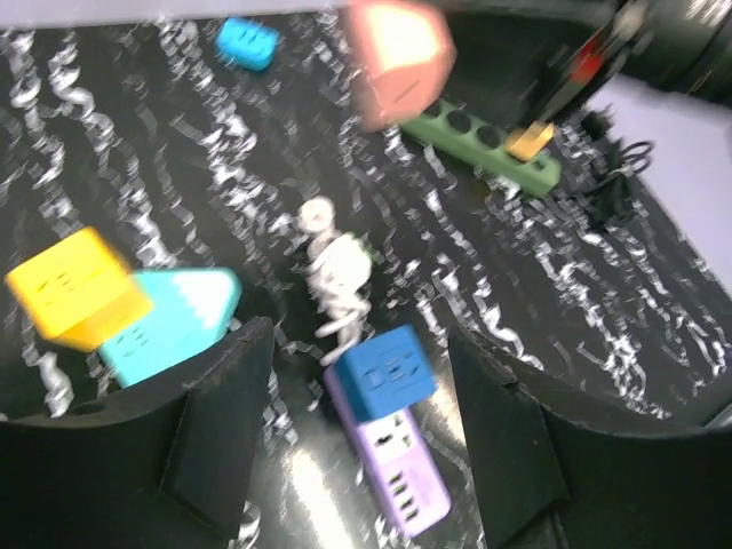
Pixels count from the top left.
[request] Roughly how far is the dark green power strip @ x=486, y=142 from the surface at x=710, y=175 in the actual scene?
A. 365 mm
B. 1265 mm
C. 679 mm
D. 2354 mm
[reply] A
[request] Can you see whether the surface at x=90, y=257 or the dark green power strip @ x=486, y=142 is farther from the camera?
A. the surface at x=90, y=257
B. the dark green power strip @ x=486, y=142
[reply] B
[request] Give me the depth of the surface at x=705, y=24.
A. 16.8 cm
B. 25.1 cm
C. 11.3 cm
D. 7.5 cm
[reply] A
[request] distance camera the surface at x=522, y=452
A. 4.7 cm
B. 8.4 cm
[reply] B
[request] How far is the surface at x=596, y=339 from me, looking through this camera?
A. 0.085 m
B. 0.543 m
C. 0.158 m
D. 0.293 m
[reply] B
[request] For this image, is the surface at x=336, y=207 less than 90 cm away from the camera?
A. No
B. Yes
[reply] B
